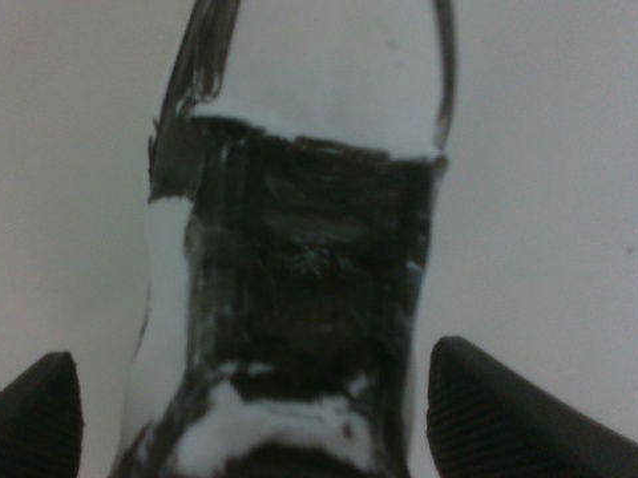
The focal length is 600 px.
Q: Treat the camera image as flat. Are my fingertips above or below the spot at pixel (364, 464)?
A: Above.
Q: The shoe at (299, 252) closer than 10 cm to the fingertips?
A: Yep.
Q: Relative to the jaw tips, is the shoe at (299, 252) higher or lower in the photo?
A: Higher.
